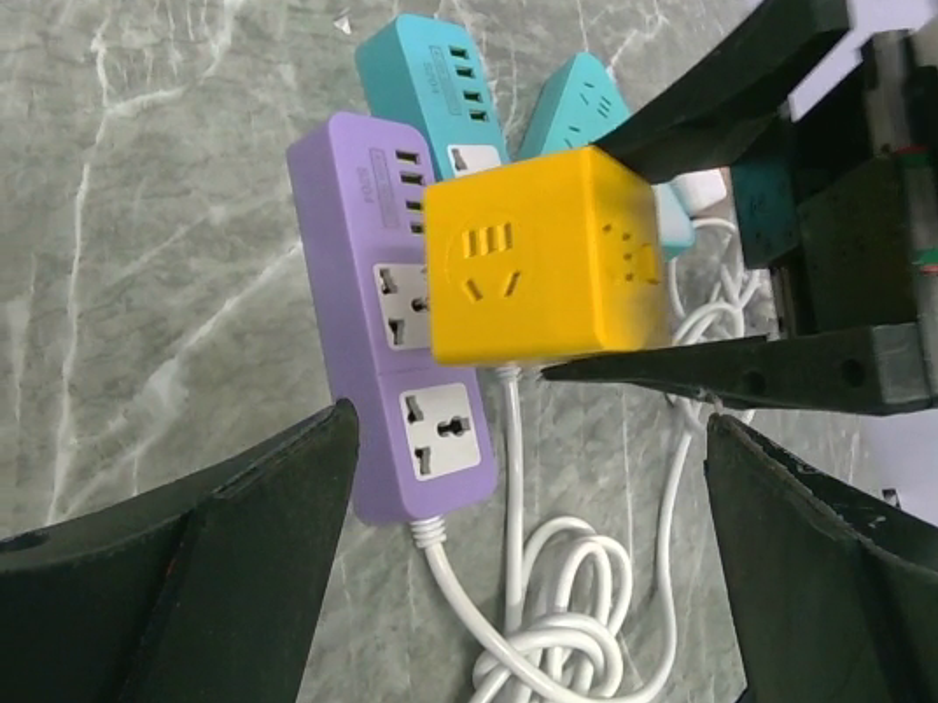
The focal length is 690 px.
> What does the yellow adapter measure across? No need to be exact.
8 centimeters
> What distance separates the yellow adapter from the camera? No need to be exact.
19 centimeters
